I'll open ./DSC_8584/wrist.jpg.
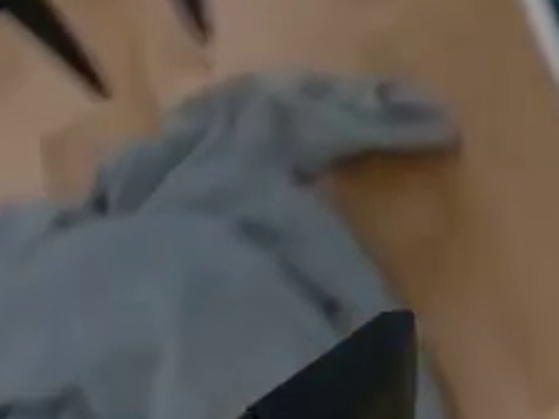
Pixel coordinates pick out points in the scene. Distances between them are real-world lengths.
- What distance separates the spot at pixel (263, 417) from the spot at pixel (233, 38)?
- 52.0 cm
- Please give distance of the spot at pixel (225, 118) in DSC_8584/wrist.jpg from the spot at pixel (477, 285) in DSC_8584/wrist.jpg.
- 17.6 cm
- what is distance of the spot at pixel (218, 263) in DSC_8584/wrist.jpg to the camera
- 39.4 cm
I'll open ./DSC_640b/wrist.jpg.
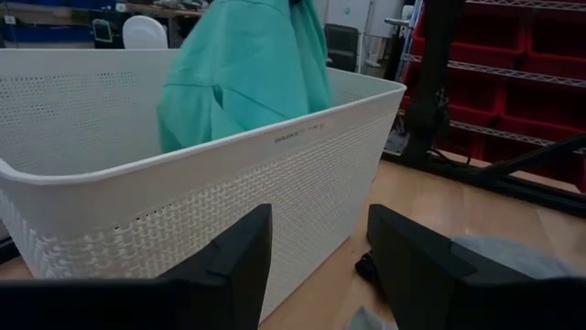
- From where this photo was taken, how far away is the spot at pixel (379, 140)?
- 35.2 cm
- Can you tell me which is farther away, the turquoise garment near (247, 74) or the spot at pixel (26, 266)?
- The spot at pixel (26, 266)
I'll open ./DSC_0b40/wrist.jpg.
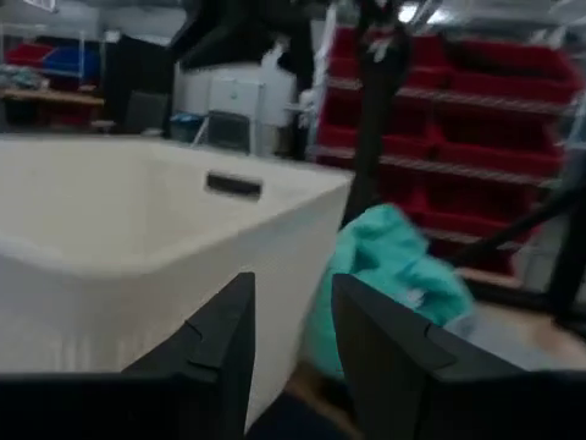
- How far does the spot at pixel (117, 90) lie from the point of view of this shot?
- 422.6 cm
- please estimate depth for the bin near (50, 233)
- 41.5 cm
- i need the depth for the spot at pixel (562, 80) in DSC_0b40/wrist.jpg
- 204.7 cm
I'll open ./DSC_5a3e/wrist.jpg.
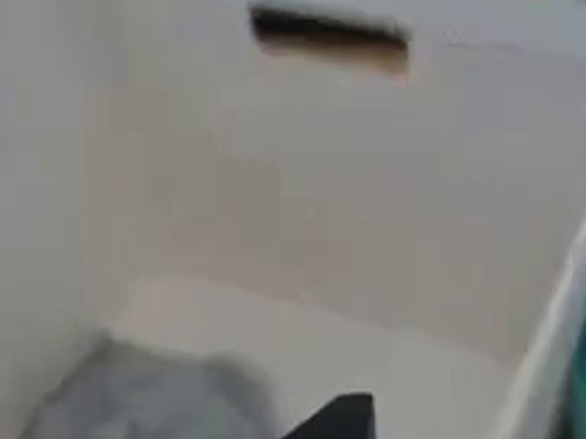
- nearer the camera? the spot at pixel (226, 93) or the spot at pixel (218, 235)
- The spot at pixel (226, 93)
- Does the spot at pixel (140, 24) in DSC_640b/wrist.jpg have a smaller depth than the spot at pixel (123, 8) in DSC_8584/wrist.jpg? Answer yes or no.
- No
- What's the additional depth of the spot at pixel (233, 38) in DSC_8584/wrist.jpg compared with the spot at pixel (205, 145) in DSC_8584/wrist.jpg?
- 11.4 cm
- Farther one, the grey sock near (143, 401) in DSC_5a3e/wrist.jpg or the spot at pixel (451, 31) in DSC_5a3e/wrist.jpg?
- The grey sock near (143, 401) in DSC_5a3e/wrist.jpg
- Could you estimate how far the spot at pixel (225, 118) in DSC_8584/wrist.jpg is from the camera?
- 48.5 cm
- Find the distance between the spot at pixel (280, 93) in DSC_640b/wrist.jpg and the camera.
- 25.3 cm
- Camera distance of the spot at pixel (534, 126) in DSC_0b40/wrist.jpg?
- 217.1 cm
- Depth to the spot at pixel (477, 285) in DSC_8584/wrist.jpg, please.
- 41.7 cm
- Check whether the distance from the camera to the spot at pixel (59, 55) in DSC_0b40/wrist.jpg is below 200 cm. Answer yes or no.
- No
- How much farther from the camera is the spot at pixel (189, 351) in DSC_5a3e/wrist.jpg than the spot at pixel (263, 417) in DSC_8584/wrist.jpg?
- 44.2 cm
